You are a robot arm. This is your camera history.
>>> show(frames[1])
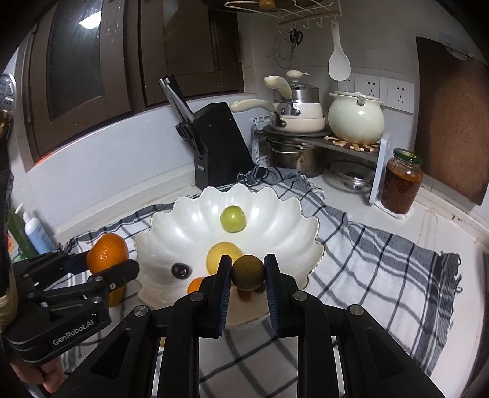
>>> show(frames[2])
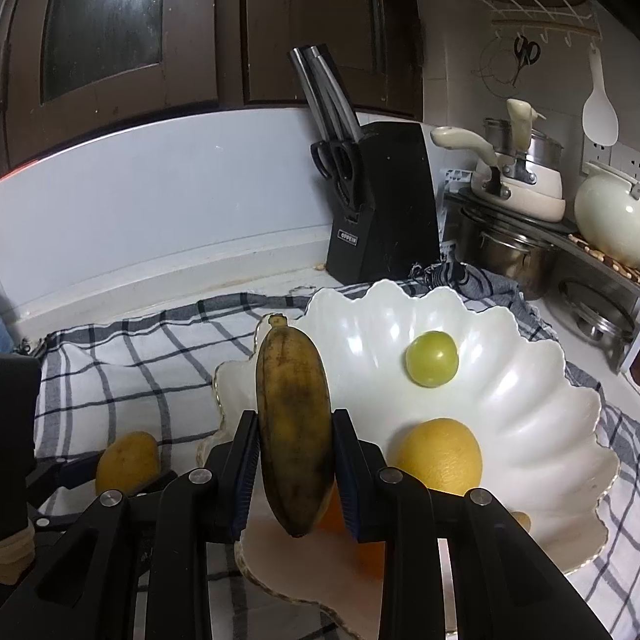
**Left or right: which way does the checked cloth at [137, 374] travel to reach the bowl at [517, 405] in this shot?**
right

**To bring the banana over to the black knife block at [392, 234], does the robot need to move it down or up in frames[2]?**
up

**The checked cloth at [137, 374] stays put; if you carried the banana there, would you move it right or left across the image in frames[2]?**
left

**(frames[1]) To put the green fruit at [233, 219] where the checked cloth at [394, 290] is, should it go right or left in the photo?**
right

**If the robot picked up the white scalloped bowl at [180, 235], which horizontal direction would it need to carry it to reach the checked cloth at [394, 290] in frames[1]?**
right

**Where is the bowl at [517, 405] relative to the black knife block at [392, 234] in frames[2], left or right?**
right

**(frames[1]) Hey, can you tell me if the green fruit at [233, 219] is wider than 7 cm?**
no

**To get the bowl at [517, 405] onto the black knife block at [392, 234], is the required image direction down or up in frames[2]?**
up

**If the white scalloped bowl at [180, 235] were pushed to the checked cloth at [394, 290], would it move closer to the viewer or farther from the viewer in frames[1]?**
closer

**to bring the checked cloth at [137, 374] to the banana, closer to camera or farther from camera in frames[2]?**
closer

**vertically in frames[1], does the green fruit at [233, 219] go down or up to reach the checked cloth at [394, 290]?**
down

